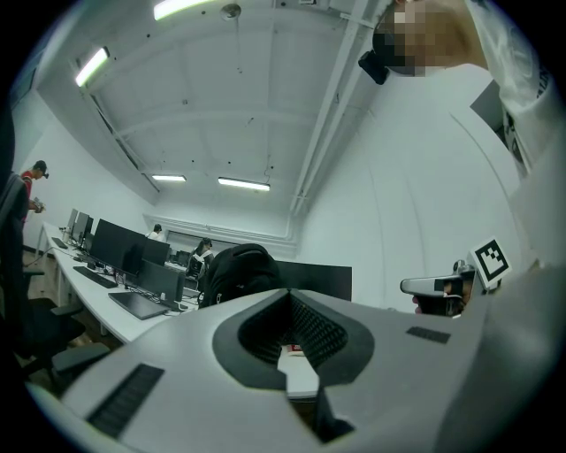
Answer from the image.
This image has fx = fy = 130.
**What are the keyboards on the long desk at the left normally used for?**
Typing on a computer

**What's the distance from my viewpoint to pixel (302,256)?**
10.4 ft

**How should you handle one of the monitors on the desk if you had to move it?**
Hold it firmly by its frame or stand, keep it upright, and avoid pressing on the screen.

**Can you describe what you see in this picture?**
A fisheye view past a gripper shows a white-walled office with ceiling lights, a long white desk of computer monitors, a black backpack, several people, and a square black-and-white marker at the right.

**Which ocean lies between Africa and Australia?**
The Indian Ocean lies between Africa and Australia.

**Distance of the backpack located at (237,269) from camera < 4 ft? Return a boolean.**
True

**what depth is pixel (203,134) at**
6.8 ft

